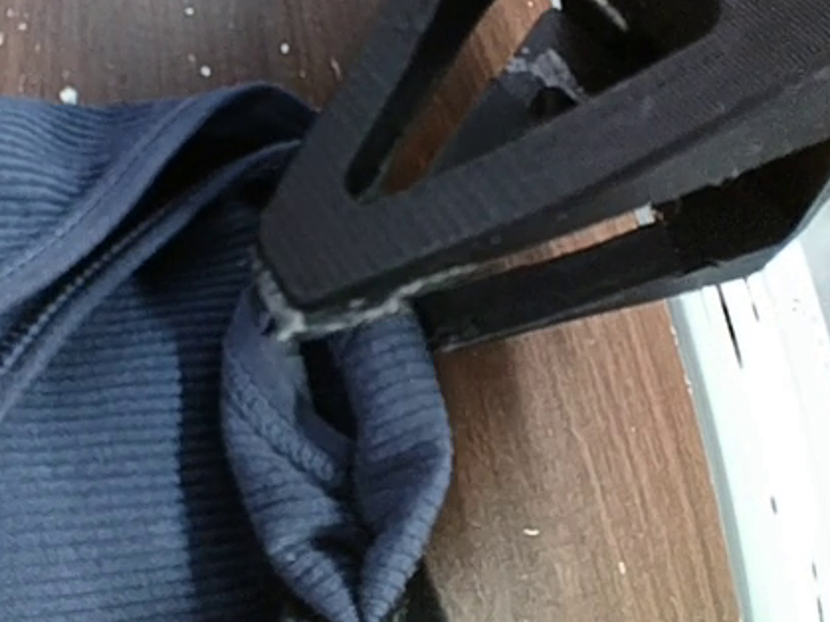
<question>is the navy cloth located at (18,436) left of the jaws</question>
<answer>yes</answer>
